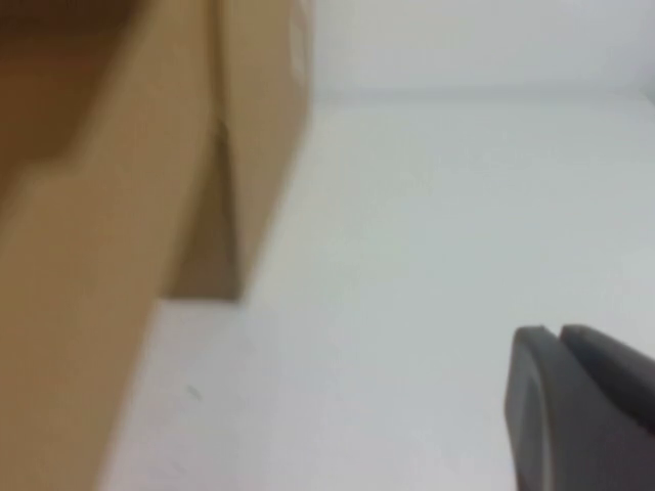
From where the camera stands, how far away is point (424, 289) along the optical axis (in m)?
0.470

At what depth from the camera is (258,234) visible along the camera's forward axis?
1.705 feet

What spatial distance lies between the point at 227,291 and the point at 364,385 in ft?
0.462

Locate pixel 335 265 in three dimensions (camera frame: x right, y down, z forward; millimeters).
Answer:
(13, 11, 502)

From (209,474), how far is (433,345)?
168mm

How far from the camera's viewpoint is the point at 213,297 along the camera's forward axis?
1.548 ft

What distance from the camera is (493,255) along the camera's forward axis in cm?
50.5

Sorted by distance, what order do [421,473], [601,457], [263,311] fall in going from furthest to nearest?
[263,311] > [421,473] > [601,457]

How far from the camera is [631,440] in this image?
7.5 cm

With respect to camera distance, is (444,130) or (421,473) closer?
(421,473)

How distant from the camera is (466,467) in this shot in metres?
0.333

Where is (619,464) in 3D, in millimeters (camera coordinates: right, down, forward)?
(33, 24, 69)

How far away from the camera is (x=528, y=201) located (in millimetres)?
578

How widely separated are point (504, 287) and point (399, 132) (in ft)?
1.018

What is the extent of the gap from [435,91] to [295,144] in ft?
0.810

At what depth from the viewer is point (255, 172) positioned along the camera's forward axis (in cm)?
50.3

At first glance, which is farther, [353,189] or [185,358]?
[353,189]

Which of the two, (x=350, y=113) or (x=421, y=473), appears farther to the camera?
(x=350, y=113)

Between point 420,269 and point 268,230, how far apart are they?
142 mm

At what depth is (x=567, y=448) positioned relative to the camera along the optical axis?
0.241 feet

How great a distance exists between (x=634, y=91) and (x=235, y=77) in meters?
0.575

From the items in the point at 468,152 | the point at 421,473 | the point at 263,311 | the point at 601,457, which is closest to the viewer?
the point at 601,457

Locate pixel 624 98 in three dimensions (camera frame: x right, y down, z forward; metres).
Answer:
(0.380, -0.191, 0.775)
